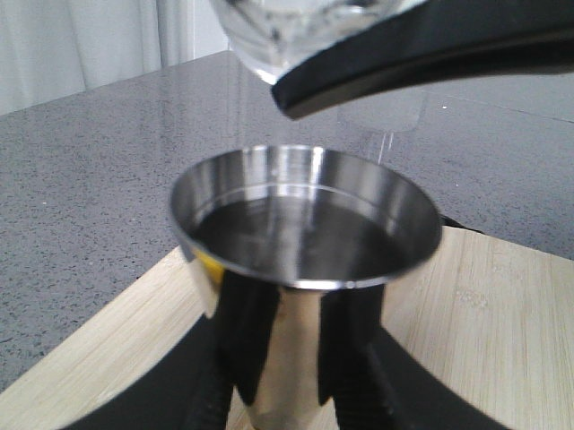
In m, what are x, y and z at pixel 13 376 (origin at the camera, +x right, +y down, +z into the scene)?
(-0.137, 0.090, 0.222)

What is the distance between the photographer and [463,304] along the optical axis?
278 mm

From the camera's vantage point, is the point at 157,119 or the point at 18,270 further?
the point at 157,119

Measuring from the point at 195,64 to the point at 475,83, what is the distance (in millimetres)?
516

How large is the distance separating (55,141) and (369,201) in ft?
1.469

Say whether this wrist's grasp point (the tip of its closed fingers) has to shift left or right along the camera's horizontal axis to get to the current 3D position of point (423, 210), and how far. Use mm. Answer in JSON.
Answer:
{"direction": "right", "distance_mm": 25}

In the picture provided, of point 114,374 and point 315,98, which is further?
point 114,374

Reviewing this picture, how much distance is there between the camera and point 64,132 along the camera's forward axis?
47.8cm

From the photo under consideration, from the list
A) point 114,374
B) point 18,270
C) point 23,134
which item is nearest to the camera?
point 114,374

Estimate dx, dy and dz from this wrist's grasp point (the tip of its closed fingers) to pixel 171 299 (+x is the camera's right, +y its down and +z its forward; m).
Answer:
(-0.066, 0.026, 0.139)

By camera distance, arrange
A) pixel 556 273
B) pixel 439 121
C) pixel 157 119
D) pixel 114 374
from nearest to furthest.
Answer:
pixel 114 374 → pixel 556 273 → pixel 157 119 → pixel 439 121

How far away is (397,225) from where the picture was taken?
0.085 meters

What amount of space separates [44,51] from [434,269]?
49.8 cm

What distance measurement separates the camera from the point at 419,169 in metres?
0.485

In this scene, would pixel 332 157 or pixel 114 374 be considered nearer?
pixel 332 157

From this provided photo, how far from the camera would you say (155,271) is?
0.274 meters

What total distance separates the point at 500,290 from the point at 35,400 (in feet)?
0.884

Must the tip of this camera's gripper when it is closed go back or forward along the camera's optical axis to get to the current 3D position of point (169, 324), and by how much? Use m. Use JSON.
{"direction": "forward", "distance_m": 0.123}

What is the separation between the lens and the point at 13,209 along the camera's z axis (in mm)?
347

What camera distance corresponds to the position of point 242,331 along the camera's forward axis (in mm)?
70

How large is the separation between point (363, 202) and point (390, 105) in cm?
62.2

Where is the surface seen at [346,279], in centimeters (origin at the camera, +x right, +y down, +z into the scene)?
(1.2, 1.7, 9.1)

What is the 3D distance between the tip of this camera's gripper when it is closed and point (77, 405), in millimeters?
133

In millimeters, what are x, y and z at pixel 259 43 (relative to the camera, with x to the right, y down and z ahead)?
(-7, -40, 116)

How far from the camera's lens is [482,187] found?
463mm

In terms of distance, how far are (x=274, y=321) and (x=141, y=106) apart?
55.6 centimetres

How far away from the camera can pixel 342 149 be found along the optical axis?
0.516 meters
